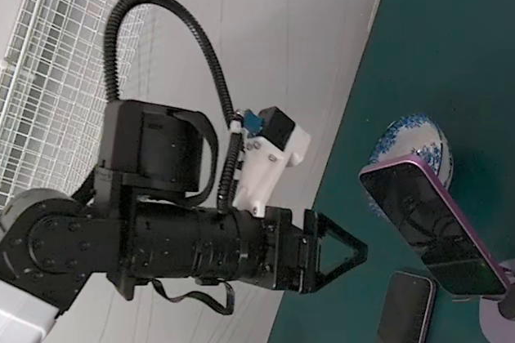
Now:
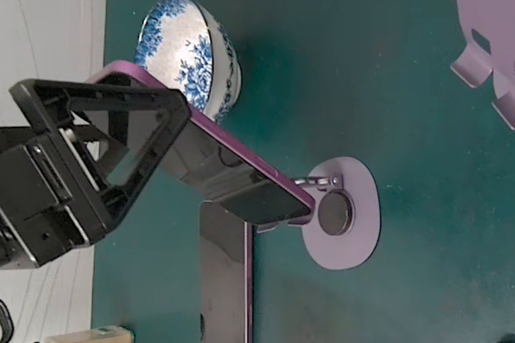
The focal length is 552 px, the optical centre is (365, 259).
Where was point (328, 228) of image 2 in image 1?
[504, 312]
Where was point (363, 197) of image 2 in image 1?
out of view
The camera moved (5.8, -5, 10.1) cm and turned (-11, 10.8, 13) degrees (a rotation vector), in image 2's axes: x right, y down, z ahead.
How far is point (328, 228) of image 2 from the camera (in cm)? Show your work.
Same point in image 1: (504, 312)
Lens distortion: small
Without the rotation = (504, 312) rotated by (11, -10.8, -13) degrees = (394, 186)
Shift in x = 394 − 328 = 66 px
Pixels from centre = 394 − 365 = 29 px
Depth = (focal length × move right − pixels from centre × move ahead) / shift = (552 × 5.8 − 29 × 10.1) / 66 = (3201.6 − 292.9) / 66 = 2908.7 / 66 = 44.1 cm
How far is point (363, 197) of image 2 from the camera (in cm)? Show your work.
Same point in image 1: out of view, so can't triangulate
Depth by eye ≈ 42.9 cm
